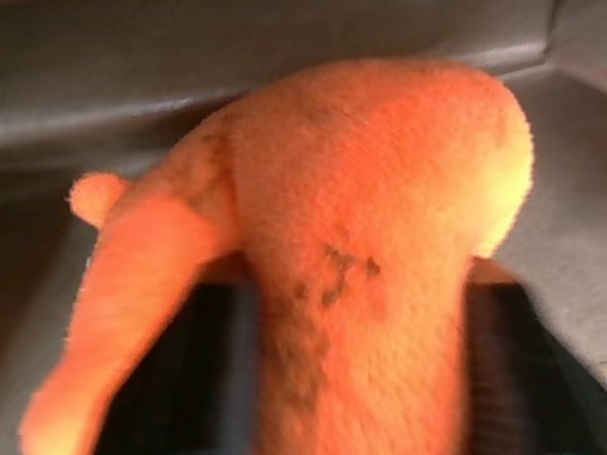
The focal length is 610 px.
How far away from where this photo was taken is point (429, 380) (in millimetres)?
76

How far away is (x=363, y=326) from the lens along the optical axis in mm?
77

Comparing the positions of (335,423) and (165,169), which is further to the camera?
(165,169)

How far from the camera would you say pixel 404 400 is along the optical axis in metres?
0.075

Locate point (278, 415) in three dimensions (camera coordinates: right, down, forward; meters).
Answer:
(-0.003, 0.024, 0.077)

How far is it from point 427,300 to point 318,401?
0.019m

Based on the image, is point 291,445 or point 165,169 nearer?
point 291,445

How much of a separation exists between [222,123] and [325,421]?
67 mm

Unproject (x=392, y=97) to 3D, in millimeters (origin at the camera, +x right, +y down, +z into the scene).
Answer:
(15, -21, 100)

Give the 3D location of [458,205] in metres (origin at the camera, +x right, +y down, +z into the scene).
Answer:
(0.023, -0.003, 0.090)

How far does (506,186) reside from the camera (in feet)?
0.333

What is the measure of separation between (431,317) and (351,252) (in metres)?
0.013

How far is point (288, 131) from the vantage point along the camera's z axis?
0.102 m

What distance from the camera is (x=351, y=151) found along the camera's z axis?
0.091 metres

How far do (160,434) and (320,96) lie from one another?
0.064m

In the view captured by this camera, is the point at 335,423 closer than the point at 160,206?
Yes

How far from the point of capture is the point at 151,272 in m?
0.103

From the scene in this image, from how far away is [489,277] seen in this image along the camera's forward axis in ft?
0.281

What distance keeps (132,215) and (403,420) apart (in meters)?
0.066

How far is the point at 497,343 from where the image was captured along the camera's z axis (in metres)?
0.076
